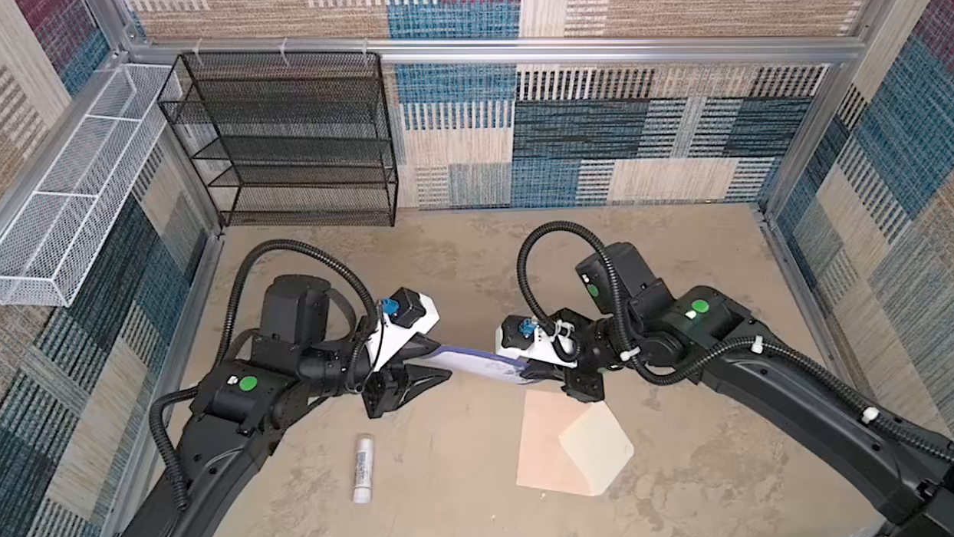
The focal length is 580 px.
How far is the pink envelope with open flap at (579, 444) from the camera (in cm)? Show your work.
Endpoints: (522, 437), (636, 451)
Actual span: about 17.7 cm
Apparent span = sqrt((636 - 522)^2 + (451 - 437)^2) = 115 px
Depth = focal length * actual span / apparent span = 580 * 17.7 / 115 = 89.3 cm
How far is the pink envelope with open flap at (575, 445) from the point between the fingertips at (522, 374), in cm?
23.8
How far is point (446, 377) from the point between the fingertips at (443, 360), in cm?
2.4
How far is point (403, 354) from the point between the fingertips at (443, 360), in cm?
4.9
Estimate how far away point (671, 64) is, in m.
1.018
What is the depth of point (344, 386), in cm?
61.4
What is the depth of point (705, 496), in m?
0.860
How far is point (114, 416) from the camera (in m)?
0.918
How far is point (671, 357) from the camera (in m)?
0.536
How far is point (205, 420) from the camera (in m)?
0.498
